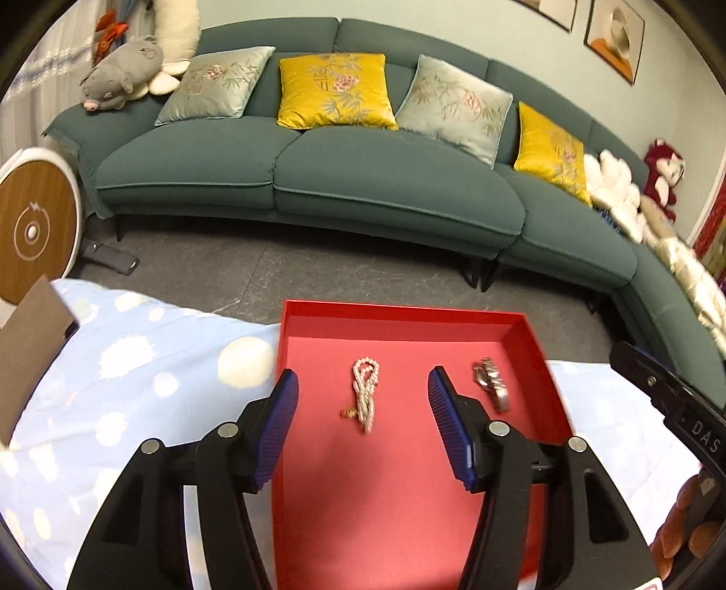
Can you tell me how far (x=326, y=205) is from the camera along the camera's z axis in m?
0.672

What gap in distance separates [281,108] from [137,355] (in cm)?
94.6

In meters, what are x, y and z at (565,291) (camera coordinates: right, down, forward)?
(0.977, -0.068, 1.120)

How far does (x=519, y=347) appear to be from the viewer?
0.865 feet

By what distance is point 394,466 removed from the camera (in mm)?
191

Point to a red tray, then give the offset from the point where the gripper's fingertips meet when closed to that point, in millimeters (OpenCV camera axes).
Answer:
(532, 346), offset (170, 7, 116)

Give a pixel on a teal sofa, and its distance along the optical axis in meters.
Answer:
[316, 173], 0.632 meters

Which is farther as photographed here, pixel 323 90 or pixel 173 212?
pixel 323 90

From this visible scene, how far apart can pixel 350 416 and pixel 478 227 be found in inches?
25.92

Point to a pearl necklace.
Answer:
[365, 392]

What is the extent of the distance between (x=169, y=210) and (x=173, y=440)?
2.601ft

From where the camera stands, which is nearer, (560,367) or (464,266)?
(560,367)

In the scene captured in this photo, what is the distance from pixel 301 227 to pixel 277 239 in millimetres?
118

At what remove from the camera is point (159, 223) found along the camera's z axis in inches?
36.39

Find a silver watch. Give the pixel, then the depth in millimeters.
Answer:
(491, 382), 242 millimeters

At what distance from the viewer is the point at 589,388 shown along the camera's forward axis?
27.0 centimetres

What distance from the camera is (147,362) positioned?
0.197 metres

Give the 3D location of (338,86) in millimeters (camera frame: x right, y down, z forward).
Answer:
(-92, -760, 763)

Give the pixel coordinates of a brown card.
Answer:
[26,344]

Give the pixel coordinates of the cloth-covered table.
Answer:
(113, 386)

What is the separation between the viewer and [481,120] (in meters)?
0.822

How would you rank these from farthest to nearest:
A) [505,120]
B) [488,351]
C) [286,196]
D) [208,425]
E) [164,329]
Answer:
[505,120]
[286,196]
[488,351]
[164,329]
[208,425]

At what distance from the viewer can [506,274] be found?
1.081 meters
